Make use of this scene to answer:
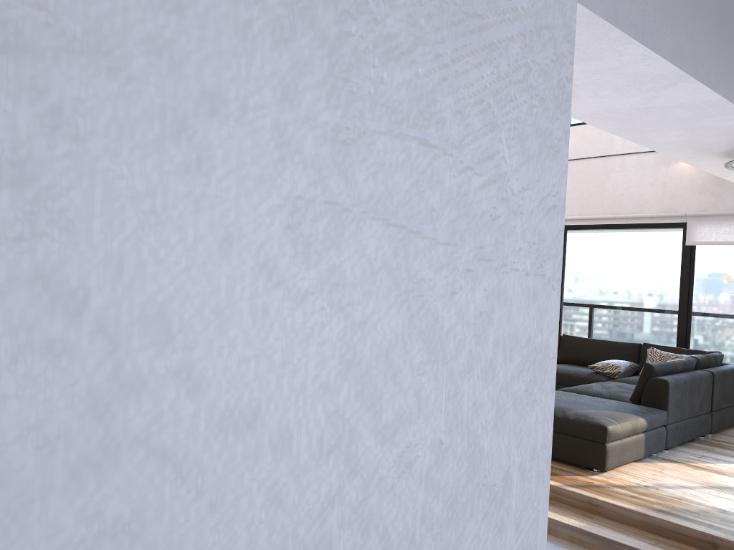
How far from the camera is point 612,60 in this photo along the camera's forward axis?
6.99ft

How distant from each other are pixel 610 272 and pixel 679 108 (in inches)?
212

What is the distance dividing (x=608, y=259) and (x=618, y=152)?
128cm

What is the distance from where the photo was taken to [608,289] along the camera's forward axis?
25.4 feet

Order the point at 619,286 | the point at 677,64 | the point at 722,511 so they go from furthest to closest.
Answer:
the point at 619,286, the point at 722,511, the point at 677,64

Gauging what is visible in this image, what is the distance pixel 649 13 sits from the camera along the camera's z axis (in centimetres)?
200

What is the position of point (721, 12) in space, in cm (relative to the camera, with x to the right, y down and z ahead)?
(135, -104, 242)

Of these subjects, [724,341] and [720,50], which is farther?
[724,341]

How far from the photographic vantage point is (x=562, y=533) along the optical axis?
3717mm

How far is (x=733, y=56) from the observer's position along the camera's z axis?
253 cm

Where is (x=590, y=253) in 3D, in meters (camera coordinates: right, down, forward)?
(2.80, -0.40, 7.93)

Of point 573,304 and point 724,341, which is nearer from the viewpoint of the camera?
point 724,341

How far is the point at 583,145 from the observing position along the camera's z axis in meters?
7.96

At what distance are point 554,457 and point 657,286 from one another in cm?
360

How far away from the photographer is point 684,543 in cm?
348

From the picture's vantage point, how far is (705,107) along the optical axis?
103 inches

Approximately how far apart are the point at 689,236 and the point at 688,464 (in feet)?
10.3

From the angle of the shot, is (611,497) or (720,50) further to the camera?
(611,497)

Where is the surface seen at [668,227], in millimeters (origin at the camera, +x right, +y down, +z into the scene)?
(3430, -654, 7232)

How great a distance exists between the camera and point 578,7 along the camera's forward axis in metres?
1.74

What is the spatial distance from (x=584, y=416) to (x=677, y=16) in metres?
3.03

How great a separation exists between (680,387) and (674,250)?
8.42 feet

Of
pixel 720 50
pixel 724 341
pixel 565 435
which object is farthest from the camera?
pixel 724 341
